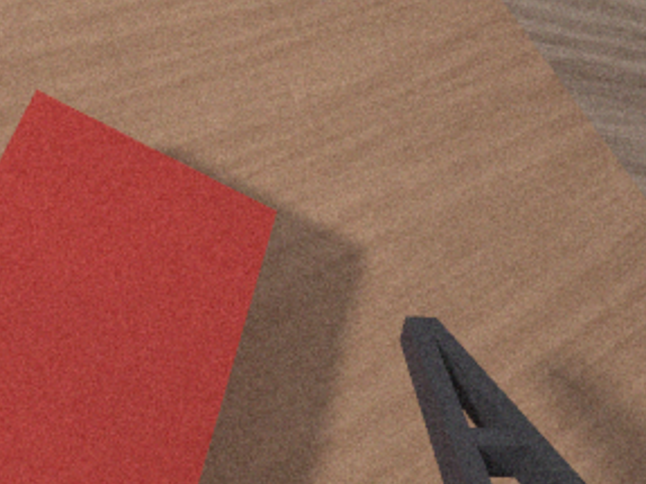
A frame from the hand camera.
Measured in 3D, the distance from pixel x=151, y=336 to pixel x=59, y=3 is 78 millimetres.
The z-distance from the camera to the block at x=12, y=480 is 104 millimetres.
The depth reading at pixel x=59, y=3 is 166 millimetres.
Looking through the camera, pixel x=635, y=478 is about 189 millimetres away.
